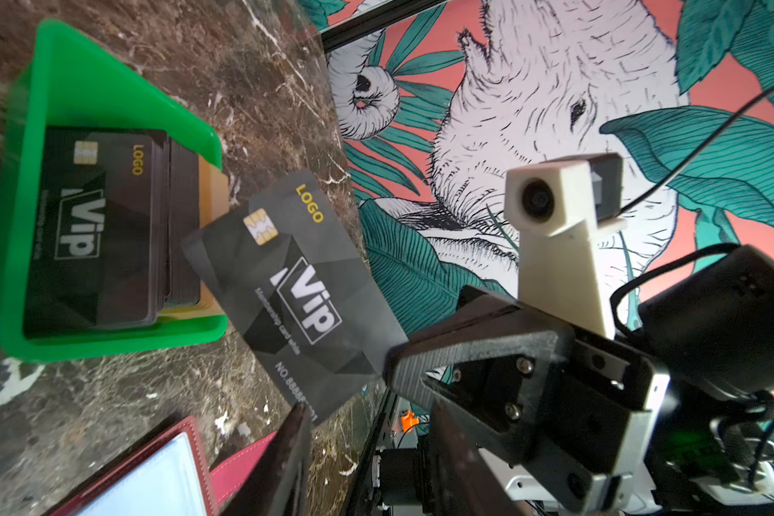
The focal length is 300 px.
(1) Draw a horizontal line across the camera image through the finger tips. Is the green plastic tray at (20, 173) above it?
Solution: Yes.
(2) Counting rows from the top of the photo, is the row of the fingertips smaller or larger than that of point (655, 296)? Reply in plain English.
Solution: The row number is larger for the fingertips.
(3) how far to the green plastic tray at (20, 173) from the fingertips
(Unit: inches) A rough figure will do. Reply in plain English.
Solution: It's 6 in.
